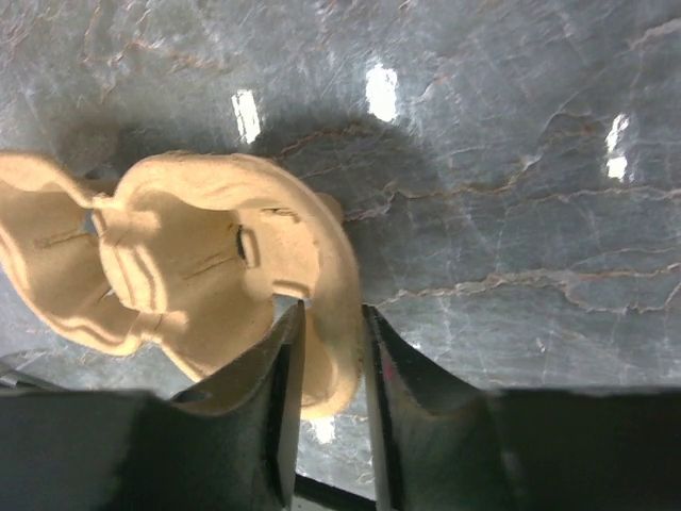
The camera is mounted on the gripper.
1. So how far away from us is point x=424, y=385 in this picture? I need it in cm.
7.9 centimeters
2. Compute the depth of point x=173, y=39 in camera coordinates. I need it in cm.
16.4 centimeters
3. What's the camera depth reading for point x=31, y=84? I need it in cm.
21.6 centimeters
